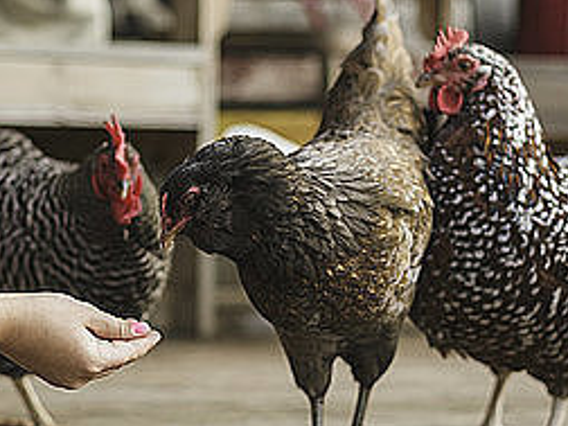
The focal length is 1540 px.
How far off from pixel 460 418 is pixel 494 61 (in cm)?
65

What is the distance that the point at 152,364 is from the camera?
2706mm

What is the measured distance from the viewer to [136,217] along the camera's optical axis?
71.4 inches

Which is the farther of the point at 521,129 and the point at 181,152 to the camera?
the point at 181,152

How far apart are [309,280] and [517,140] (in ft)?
1.12

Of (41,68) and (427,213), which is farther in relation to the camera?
(41,68)

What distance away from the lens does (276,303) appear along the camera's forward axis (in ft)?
5.11

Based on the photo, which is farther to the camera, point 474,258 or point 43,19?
point 43,19

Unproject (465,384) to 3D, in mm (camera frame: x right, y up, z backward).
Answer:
(297, -281, -2558)

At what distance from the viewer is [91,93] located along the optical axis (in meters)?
2.87

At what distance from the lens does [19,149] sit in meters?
2.12

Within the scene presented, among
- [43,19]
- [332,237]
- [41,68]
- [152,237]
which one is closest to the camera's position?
[332,237]

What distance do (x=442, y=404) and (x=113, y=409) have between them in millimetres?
498

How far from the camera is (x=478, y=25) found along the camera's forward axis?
11.5ft

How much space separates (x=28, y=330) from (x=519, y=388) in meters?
1.51

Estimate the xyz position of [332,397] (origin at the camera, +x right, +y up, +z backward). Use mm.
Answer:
(73, -278, -2339)

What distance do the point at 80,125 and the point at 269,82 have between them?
144cm

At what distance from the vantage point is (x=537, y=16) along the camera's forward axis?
11.1ft

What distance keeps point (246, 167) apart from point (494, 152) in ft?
1.12

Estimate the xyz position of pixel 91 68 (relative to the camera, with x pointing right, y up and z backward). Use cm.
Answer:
(-36, 27, -287)

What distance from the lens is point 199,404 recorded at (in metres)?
2.29

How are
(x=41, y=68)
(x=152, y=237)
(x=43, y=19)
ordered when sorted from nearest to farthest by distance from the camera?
1. (x=152, y=237)
2. (x=41, y=68)
3. (x=43, y=19)

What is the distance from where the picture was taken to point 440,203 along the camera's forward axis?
171 cm
